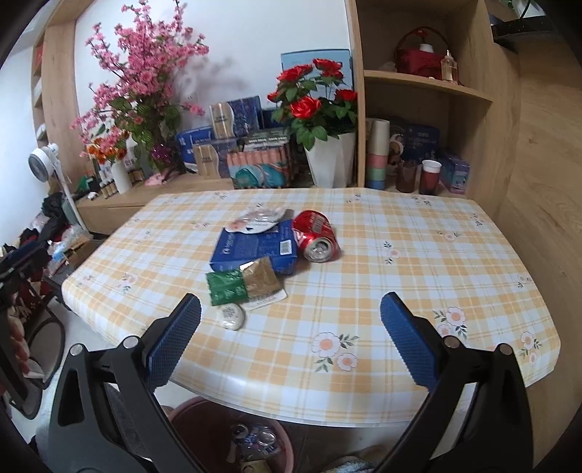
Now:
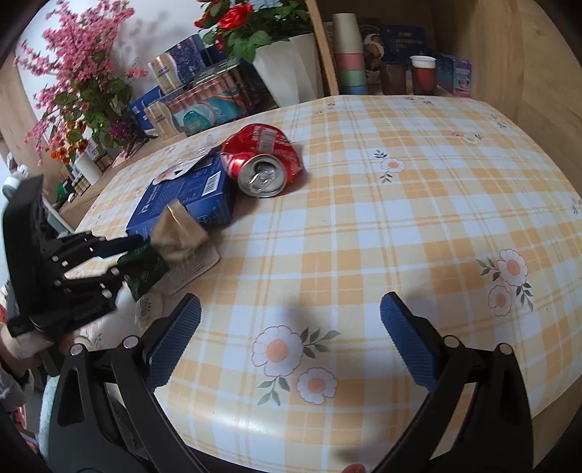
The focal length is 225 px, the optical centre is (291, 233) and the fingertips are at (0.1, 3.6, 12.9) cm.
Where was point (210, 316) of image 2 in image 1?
[283, 325]
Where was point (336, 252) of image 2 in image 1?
[358, 299]
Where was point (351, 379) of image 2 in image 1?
[364, 359]
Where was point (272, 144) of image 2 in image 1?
[321, 227]
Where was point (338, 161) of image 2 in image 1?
[361, 245]
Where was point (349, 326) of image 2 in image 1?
[364, 334]
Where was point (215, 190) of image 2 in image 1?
[290, 253]
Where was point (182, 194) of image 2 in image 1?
[260, 248]
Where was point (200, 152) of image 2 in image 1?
[265, 217]
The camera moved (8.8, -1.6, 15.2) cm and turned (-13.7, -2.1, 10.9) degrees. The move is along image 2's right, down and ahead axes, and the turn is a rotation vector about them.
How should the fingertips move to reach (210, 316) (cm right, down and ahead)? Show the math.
Match in image 1: (283, 325)
Lens distortion: too large to triangulate
Depth ≈ 17.6 cm
Right of the camera ≈ -7.0 cm
Down from the camera ≈ 7.2 cm
Offset = (right, down, depth) - fingertips = (-7.0, 7.2, 17.6) - (0.1, 3.6, 12.9) = (-7.1, 3.6, 4.7) cm
If I closed now, would that point be between the fingertips? no
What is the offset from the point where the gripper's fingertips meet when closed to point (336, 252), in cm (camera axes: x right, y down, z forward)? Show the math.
Match in image 1: (358, 299)
Lens distortion: too large to triangulate
Depth ≈ 18.5 cm
Right of the camera = (x - centre x) · depth / focal length = (336 - 291) · 18.5 / 225 = 3.7 cm
Down from the camera = (y - centre y) · depth / focal length = (252 - 233) · 18.5 / 225 = 1.6 cm
Offset = (right, down, depth) - fingertips = (3.7, 1.6, 18.5) - (0.1, 3.6, 12.9) = (3.6, -2.0, 5.6) cm
If I closed now, would that point be between the fingertips? no
